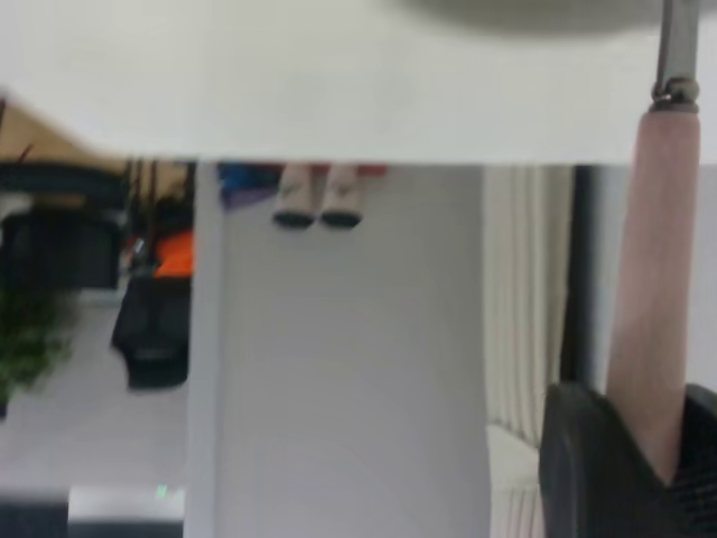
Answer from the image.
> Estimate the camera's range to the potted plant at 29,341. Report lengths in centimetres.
around 347.3 cm
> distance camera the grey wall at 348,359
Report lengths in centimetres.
around 170.8 cm
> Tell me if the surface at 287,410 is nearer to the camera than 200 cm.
yes
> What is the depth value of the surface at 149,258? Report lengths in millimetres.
around 2970 mm
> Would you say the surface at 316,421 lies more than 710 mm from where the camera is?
yes
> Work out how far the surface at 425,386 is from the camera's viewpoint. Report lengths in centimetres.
around 169.5 cm
